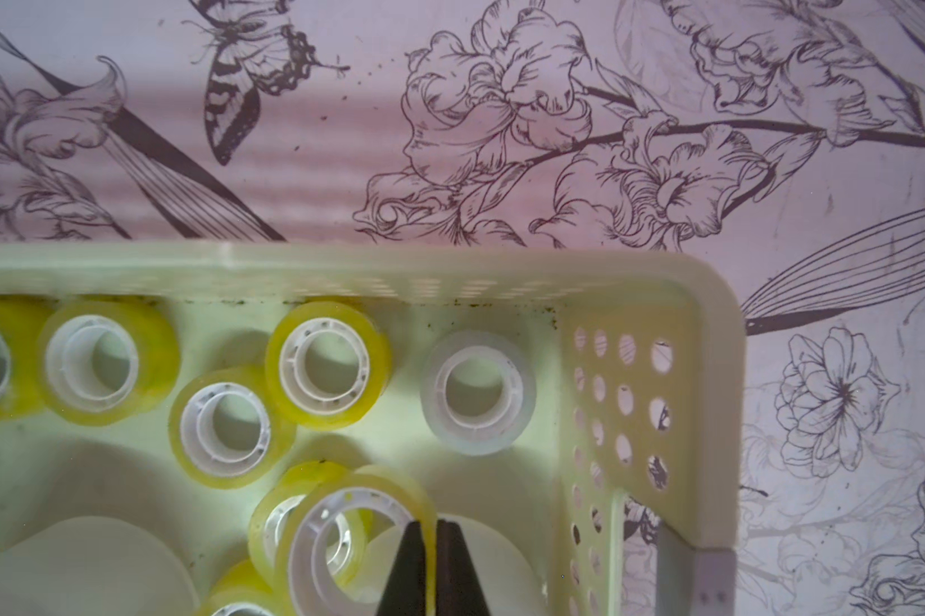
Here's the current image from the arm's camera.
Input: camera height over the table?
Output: 17.1 cm
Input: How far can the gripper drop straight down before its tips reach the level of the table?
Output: 7.9 cm
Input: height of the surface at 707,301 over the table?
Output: 8.3 cm
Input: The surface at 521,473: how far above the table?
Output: 0.0 cm
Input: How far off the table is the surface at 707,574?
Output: 8.3 cm
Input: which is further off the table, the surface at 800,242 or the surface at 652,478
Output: the surface at 652,478
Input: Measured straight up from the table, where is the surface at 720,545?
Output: 8.3 cm
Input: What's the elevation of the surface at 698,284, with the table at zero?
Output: 8.3 cm
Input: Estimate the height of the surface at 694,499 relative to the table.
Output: 8.2 cm
